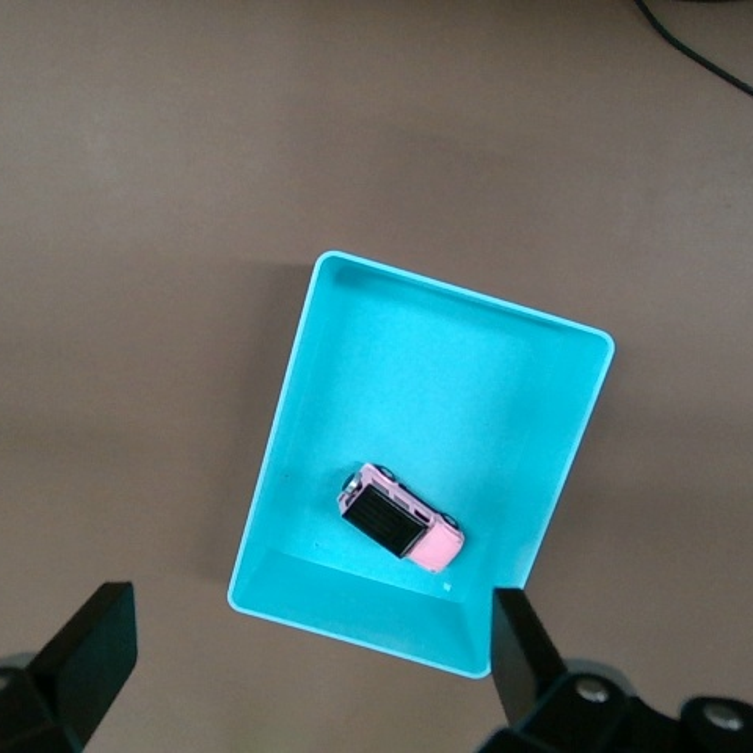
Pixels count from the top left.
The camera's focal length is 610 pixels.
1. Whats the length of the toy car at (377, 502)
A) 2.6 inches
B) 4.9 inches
B) 4.9 inches
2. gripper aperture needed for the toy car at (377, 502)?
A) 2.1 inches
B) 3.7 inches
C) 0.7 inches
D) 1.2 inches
A) 2.1 inches
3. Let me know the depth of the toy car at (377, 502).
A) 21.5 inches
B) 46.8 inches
A) 21.5 inches
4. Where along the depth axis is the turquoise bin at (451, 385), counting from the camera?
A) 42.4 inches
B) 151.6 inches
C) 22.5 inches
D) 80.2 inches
C) 22.5 inches
